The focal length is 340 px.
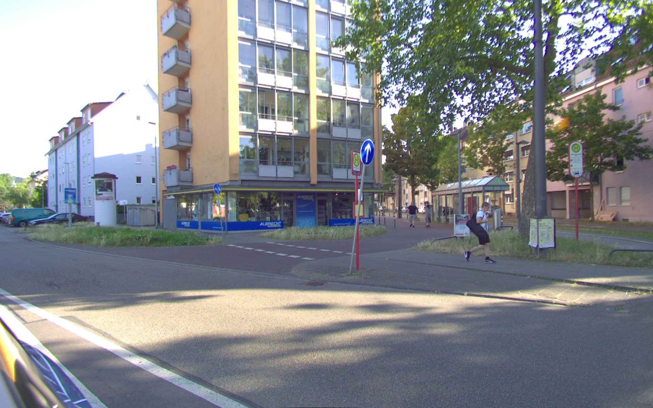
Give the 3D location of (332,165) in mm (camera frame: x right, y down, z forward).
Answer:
(724, -2425, 22641)

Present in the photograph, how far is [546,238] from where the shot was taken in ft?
33.4

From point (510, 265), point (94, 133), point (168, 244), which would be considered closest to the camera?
point (510, 265)

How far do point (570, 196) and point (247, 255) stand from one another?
3552 cm

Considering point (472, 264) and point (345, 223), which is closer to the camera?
point (472, 264)

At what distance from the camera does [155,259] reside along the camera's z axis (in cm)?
1129

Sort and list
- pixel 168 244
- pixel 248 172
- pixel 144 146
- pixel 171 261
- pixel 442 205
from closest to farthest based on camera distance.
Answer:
pixel 171 261, pixel 168 244, pixel 248 172, pixel 442 205, pixel 144 146

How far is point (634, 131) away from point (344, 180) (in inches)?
833

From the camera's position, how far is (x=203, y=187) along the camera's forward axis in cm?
2309

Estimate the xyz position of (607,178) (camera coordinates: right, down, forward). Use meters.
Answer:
(25.10, -2.09, 29.81)

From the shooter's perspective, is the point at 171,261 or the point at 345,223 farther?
the point at 345,223

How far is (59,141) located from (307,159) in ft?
192

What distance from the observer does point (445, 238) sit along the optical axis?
16047mm

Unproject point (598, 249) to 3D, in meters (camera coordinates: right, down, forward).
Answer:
(8.54, 1.38, 10.44)

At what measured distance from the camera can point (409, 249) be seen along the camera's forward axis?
13.1 meters

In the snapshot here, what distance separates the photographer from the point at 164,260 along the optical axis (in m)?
10.9

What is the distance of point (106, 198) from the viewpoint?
2458 cm

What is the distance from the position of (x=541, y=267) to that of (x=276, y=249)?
29.3 ft

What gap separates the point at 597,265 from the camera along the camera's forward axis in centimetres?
905

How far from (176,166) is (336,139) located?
12.7 meters

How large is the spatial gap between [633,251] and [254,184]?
1713cm

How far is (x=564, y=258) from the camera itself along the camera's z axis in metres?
9.79

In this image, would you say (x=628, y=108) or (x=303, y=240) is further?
(x=628, y=108)
